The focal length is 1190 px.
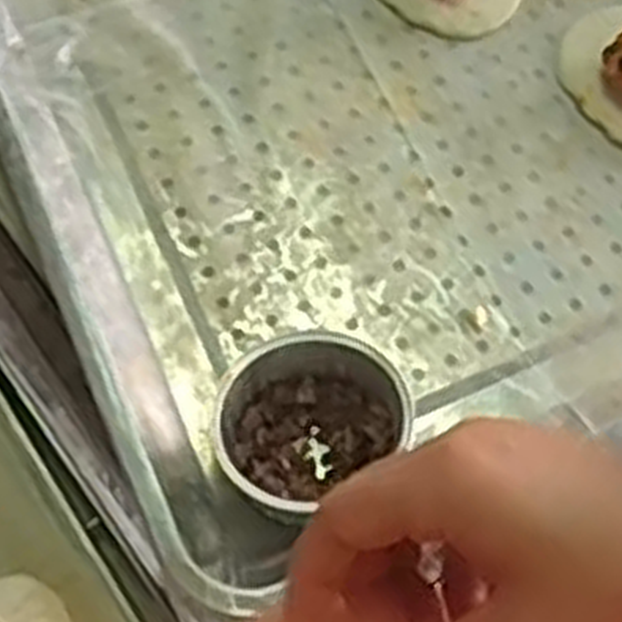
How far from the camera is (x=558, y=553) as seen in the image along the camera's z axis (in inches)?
13.07

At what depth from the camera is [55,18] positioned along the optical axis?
1.955 ft

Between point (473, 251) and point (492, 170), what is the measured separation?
45mm

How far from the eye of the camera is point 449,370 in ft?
1.81

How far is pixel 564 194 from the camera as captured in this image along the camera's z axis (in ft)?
1.93

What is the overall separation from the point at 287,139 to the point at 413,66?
0.08 metres

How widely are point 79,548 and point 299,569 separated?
0.691 feet

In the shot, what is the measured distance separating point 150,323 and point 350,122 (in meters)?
0.14

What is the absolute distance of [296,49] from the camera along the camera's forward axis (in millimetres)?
607

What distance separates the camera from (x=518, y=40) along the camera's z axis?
0.62 m

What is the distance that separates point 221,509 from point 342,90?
219mm

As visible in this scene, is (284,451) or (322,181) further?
(322,181)

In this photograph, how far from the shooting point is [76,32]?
59.8 centimetres

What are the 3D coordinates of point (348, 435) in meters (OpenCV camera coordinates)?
(0.016, 0.053, 0.520)

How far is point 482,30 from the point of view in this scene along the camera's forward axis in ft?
2.01

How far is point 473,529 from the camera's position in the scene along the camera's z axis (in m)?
0.34

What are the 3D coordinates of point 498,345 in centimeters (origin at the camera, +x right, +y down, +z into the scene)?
(8.7, 1.6, 55.7)

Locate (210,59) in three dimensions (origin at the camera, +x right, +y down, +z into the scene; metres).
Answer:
(-0.052, -0.129, 0.602)

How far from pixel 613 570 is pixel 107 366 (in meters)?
0.27
